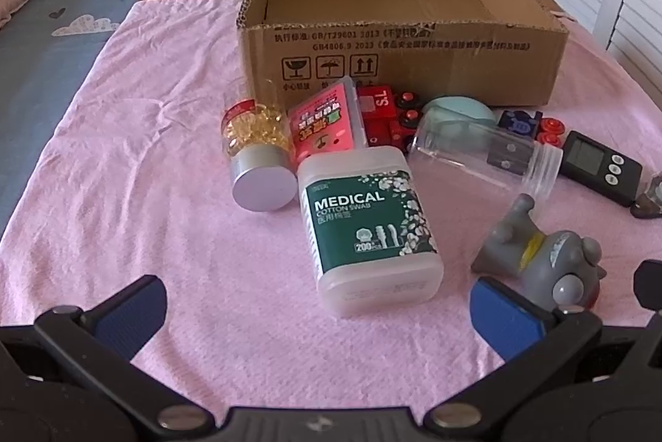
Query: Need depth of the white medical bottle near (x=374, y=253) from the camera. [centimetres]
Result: 22.0
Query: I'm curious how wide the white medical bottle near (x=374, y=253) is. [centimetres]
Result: 6.0
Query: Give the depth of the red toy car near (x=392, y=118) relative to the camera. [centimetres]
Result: 31.8
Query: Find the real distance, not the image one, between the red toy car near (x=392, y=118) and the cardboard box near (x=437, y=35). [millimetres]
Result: 69
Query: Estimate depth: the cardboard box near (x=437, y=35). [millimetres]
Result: 317
